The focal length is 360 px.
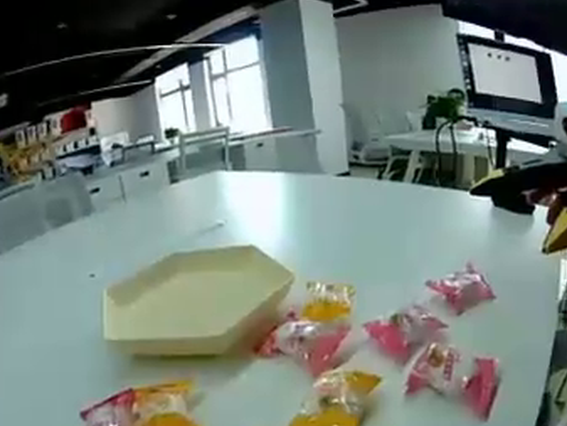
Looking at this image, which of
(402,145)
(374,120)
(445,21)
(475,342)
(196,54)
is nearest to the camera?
(475,342)

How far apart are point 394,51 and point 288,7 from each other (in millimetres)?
1466

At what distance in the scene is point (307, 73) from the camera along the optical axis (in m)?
3.897

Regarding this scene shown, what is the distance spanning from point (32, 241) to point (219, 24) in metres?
4.661

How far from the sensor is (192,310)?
36.3 cm

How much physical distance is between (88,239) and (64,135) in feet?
21.721

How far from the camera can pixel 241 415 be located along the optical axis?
0.219m

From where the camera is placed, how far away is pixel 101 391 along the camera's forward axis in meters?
0.252

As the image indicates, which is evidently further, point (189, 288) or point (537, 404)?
point (189, 288)

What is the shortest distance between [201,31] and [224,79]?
112.4cm

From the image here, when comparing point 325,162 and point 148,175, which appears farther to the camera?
point 325,162

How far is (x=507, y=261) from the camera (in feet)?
1.301

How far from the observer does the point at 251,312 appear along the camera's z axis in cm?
29.4

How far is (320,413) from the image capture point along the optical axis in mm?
192

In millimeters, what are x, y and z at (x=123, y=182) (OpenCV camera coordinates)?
(-1142, -263, 2392)

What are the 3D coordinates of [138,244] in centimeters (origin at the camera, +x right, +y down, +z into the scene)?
(-27.3, 5.1, 63.3)

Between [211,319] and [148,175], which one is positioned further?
[148,175]

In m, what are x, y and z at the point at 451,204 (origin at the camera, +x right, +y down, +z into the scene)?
(0.335, -0.030, 0.662)

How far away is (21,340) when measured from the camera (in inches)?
13.67

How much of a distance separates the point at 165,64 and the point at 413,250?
6737 mm

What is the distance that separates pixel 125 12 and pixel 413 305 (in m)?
4.729

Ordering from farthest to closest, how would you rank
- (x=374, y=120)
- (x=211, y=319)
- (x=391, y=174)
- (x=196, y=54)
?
(x=196, y=54)
(x=374, y=120)
(x=391, y=174)
(x=211, y=319)

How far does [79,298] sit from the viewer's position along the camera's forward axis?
0.444 m
